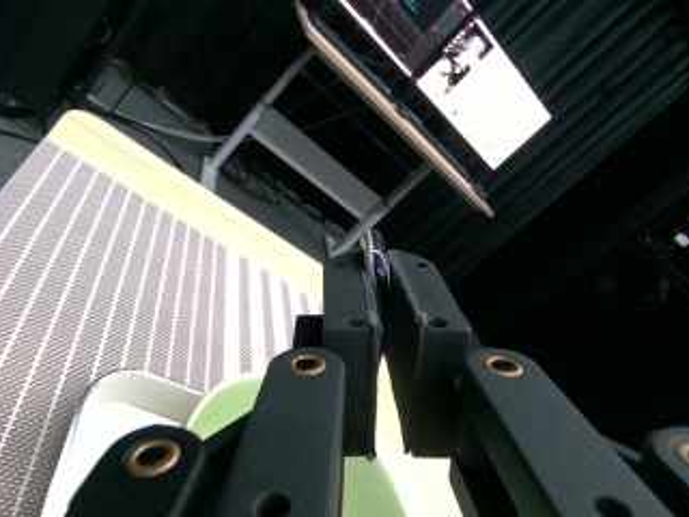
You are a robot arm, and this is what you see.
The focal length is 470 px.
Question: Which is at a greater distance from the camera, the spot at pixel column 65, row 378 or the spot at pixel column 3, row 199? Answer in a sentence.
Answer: The spot at pixel column 3, row 199 is further.

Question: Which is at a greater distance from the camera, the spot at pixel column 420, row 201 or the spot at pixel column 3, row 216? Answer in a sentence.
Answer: The spot at pixel column 420, row 201 is further.

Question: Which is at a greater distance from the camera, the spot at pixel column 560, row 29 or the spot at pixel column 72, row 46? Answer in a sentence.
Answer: The spot at pixel column 560, row 29 is further.

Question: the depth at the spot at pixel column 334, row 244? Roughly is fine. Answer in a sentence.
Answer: I'd estimate 229 cm.

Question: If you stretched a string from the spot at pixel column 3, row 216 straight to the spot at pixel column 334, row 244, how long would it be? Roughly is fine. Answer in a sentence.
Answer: They're about 205 cm apart.

